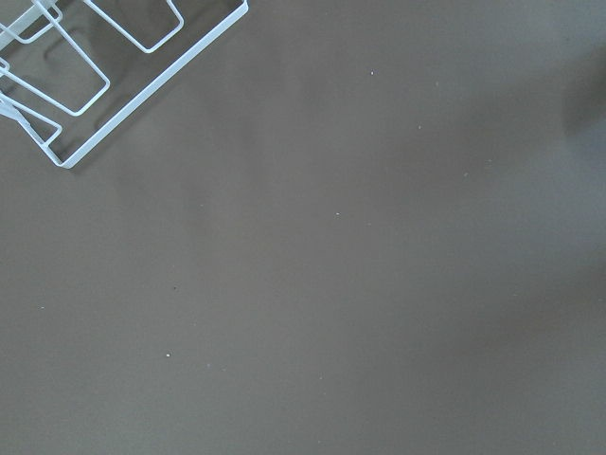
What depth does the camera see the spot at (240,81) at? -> around 408 mm
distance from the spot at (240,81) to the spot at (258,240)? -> around 147 mm
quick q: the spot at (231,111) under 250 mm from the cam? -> no
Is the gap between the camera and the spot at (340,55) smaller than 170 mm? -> no
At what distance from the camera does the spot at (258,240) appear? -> around 406 mm
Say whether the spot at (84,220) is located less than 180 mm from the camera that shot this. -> no
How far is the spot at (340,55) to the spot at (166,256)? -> around 245 mm
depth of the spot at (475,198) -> around 403 mm
